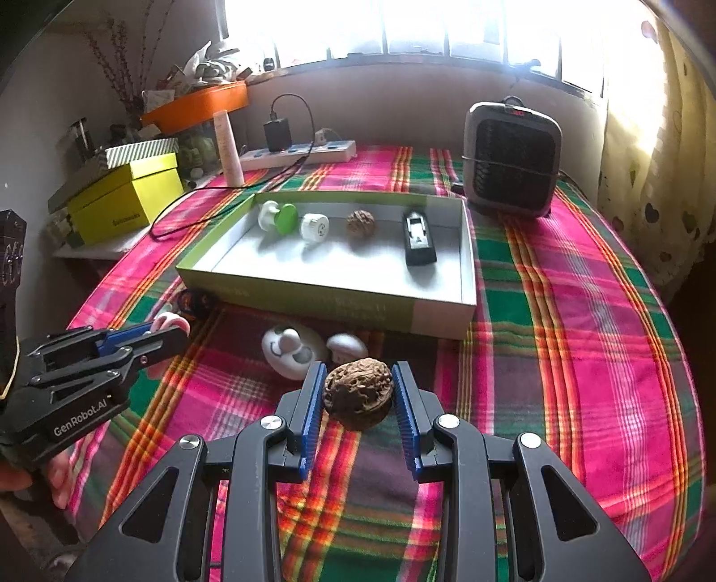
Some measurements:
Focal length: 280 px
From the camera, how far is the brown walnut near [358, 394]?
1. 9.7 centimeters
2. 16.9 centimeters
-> 1
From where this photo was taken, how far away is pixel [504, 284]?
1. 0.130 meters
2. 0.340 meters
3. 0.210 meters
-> 3
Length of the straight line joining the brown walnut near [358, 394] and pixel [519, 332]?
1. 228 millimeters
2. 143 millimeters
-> 2
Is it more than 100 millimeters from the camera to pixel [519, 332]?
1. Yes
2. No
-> 1
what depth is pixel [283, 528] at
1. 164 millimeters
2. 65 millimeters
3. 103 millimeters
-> 3
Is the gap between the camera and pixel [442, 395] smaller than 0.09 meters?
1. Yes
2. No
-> 2
